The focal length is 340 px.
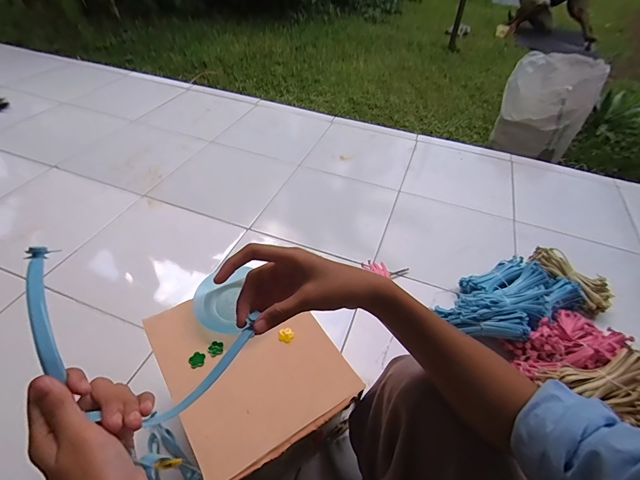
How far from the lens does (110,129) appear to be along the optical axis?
1451mm

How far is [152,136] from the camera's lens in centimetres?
137.8

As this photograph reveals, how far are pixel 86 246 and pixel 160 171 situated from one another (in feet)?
1.109

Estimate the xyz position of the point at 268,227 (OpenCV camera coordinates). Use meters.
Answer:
(-0.358, -0.085, 2.385)

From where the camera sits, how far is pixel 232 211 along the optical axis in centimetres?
136.7

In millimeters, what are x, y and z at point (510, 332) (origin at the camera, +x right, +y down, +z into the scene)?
(417, 203, 749)

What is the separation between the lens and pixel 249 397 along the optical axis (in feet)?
1.579

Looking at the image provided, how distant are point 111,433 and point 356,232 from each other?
1.998m

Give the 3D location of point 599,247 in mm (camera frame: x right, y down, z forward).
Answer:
(850, 23, 1038)

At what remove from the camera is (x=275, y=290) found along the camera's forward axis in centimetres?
33.4

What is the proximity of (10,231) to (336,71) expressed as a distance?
2144 millimetres

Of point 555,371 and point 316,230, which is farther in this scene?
point 316,230

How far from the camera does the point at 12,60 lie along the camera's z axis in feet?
5.507

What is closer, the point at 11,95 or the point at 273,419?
the point at 273,419

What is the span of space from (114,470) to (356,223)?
78.49 inches

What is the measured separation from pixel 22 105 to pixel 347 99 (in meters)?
1.636

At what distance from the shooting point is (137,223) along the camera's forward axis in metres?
1.076

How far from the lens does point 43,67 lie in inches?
65.32

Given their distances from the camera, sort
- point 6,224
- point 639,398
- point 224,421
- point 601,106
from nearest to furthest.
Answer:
point 224,421, point 639,398, point 6,224, point 601,106

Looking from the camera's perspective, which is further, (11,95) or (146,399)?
(11,95)

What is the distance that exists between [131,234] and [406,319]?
1.018 metres

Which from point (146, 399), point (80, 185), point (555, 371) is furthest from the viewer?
point (80, 185)

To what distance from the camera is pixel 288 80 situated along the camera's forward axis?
2271mm
